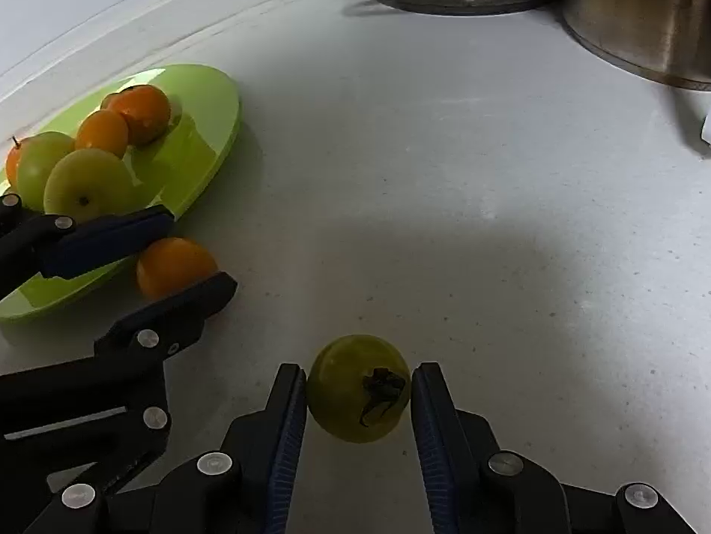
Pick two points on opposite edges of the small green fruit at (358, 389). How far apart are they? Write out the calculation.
True size: about 3.0 cm
Edge pixels: (358, 334), (358, 444)
Size in the image = 444 - 334 = 110 px
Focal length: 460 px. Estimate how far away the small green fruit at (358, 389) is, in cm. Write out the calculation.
Distance = focal length * true size / size in the image = 460 * 3.0 / 110 = 12.5 cm
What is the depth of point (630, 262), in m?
0.163
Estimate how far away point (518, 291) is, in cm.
16.5
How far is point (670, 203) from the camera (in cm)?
17.6
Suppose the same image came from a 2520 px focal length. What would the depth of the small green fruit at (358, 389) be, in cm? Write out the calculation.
Distance = focal length * true size / size in the image = 2520 * 3.0 / 110 = 68.7 cm
